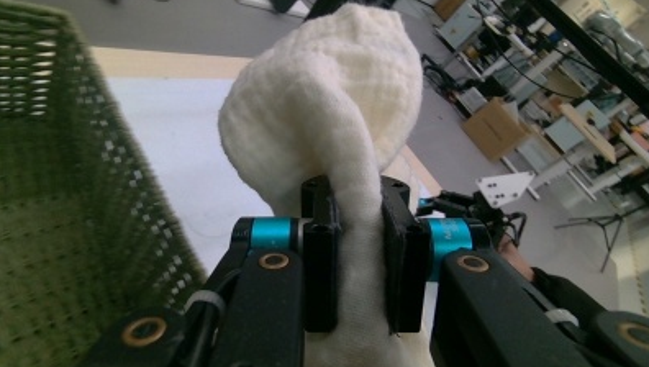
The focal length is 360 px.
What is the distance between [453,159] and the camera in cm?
294.5

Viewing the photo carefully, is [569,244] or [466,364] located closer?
[466,364]

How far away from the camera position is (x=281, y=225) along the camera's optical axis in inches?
3.38

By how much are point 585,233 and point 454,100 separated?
200.5cm

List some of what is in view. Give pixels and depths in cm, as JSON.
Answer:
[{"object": "cloth", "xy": [340, 107], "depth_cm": 9.6}]

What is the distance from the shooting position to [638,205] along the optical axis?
185.94 inches

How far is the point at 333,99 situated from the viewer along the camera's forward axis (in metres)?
0.097

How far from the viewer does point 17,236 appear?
256 millimetres

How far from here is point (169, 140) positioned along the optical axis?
1.332ft

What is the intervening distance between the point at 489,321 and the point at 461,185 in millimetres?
2858

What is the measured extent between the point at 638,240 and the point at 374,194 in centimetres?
592.7

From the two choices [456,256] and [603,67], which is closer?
[456,256]

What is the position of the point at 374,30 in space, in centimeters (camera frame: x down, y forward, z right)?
(-5.2, 12.2, 1.7)

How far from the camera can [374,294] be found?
87 mm

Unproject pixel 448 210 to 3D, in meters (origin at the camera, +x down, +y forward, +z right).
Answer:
(0.044, 0.579, 0.200)

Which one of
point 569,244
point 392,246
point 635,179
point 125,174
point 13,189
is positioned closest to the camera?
point 392,246

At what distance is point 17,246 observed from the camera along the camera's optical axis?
25.3 centimetres

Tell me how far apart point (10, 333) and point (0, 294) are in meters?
0.028
